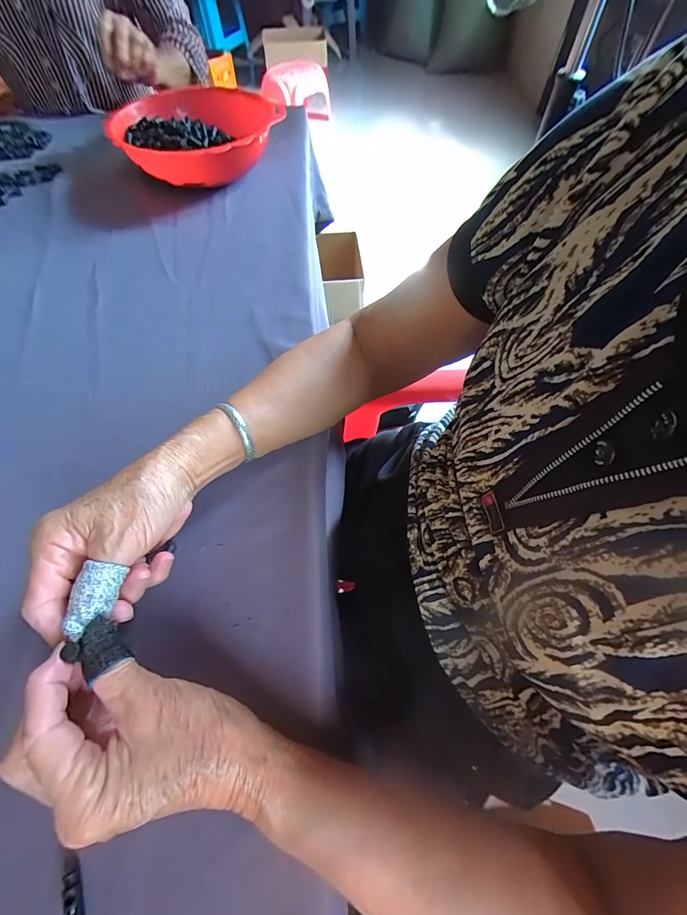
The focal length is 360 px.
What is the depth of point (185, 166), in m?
0.526
